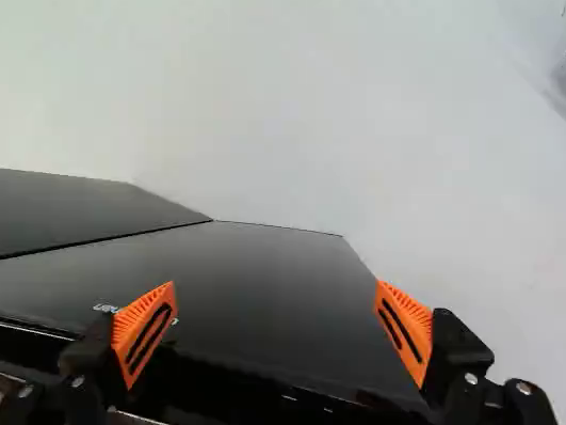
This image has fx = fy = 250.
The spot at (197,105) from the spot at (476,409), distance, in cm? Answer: Approximately 106.8 centimetres.
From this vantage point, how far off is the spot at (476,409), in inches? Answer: It's roughly 3.6 inches from the lens.
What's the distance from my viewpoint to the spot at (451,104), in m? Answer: Its depth is about 0.864 metres.
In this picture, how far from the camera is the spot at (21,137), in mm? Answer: 1084 millimetres, roughly.
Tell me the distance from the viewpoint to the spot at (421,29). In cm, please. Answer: It's about 86.8 centimetres away.
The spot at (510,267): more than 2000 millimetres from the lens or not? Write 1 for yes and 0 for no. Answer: 0
